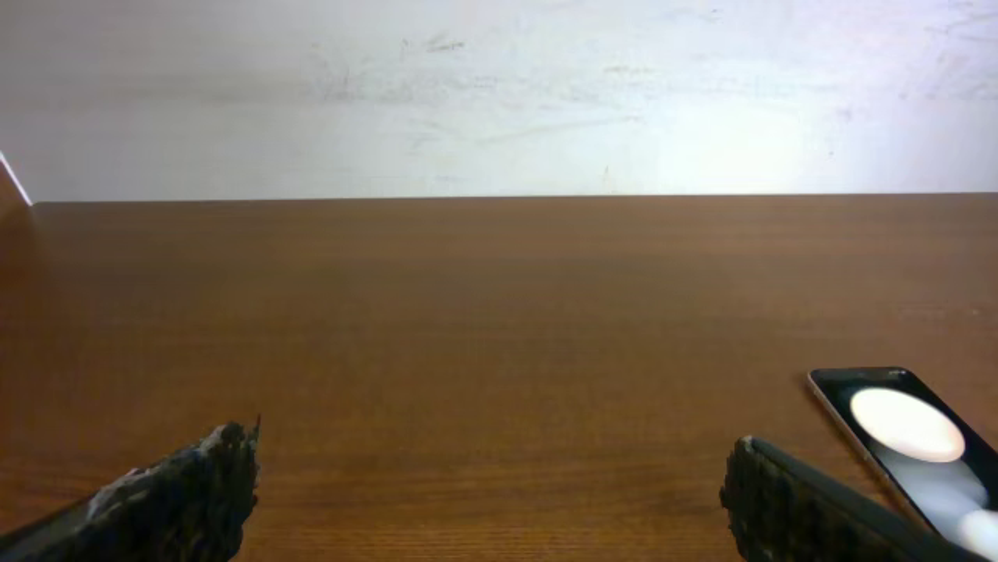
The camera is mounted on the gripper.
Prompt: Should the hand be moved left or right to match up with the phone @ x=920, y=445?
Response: right

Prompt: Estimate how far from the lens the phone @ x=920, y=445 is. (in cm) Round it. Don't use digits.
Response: twenty-nine centimetres

